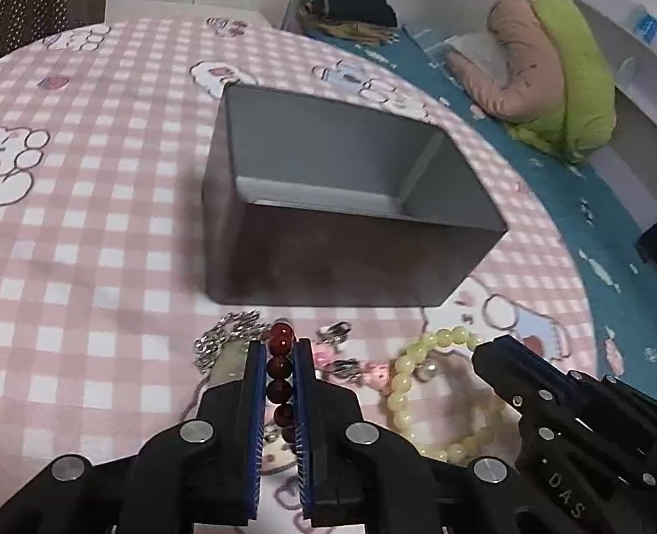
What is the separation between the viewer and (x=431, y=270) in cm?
21.4

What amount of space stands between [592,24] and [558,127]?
0.680 metres

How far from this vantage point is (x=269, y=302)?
20.5 cm

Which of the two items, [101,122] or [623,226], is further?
[623,226]

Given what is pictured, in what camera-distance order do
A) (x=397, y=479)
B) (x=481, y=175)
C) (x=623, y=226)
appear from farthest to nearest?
1. (x=623, y=226)
2. (x=481, y=175)
3. (x=397, y=479)

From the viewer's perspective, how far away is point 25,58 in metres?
0.266

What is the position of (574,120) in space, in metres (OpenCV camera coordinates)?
(0.914, -0.515, 1.261)

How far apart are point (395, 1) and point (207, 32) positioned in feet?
5.076

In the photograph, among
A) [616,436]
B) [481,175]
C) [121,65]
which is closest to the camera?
[616,436]

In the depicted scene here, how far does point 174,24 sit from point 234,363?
1.297 ft

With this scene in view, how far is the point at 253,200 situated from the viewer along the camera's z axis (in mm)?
150

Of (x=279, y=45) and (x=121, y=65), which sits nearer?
(x=121, y=65)

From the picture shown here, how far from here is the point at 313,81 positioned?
38.8 cm

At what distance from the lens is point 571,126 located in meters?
1.279

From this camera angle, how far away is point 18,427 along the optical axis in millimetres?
122

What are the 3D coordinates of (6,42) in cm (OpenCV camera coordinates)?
(-60.1, -42.7, 52.6)

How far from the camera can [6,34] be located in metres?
0.515

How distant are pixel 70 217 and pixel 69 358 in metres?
0.083

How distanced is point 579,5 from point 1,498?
7.366ft

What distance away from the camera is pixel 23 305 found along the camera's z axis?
15.3cm

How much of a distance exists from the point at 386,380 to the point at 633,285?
125.9 cm

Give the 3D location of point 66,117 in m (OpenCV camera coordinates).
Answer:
(-0.183, -0.105, 0.237)

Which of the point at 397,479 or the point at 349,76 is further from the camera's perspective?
the point at 349,76
